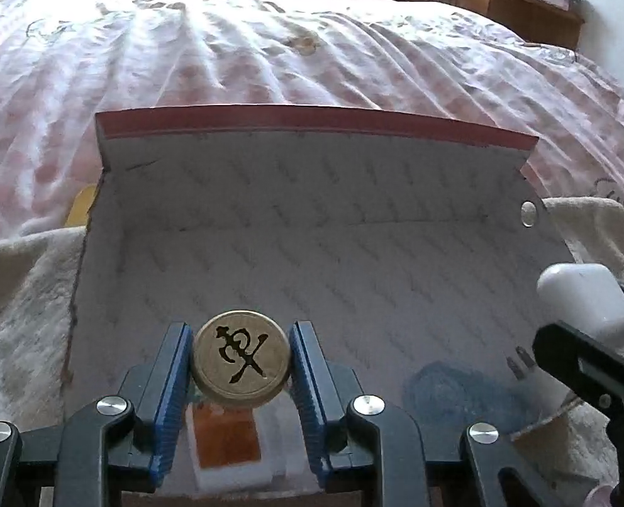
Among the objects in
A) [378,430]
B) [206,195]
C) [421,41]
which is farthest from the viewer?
[421,41]

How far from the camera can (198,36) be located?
0.390 meters

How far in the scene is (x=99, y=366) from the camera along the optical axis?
0.516 ft

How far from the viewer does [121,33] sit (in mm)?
426

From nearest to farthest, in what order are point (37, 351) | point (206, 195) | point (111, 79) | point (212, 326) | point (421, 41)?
point (212, 326) < point (37, 351) < point (206, 195) < point (111, 79) < point (421, 41)

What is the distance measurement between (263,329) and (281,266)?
119 millimetres

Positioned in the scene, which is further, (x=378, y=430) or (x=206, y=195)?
(x=206, y=195)

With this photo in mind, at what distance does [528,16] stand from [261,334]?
8.444 feet

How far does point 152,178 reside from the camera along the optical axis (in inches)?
7.87

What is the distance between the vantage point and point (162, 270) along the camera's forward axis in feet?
0.706

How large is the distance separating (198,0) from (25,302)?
96.6 cm

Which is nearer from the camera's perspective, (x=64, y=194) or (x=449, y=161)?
(x=449, y=161)

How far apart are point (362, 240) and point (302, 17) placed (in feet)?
1.363

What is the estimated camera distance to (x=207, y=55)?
366 millimetres

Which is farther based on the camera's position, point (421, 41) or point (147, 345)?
point (421, 41)

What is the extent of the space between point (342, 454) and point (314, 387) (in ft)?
0.068

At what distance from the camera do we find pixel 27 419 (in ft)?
0.469

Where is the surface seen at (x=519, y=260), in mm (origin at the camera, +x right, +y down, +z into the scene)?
(156, 7, 261)

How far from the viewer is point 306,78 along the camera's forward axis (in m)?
0.377

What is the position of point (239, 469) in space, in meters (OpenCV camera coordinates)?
(-0.024, 0.080, 0.125)

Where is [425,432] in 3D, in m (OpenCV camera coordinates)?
(0.027, 0.040, 0.079)

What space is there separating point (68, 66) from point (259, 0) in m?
0.749

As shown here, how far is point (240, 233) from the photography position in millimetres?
244
